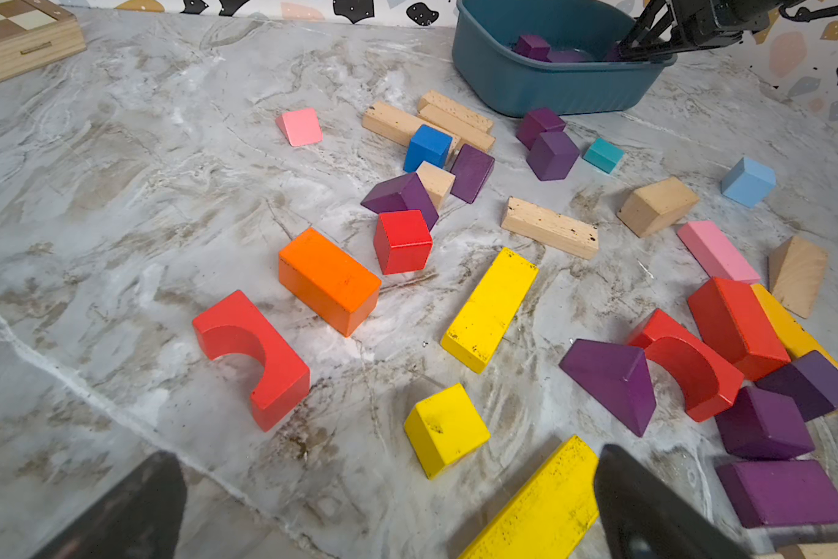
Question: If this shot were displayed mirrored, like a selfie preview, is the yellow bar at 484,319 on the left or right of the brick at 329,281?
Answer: left

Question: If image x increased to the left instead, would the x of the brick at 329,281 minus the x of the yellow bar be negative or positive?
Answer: positive

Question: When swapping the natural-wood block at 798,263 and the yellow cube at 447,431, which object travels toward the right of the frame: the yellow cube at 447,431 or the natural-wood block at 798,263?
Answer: the yellow cube

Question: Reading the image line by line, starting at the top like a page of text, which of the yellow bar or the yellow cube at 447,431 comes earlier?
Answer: the yellow bar

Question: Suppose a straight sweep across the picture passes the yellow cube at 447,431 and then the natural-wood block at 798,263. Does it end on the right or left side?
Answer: right

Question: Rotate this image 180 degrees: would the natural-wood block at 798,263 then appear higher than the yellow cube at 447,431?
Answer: no

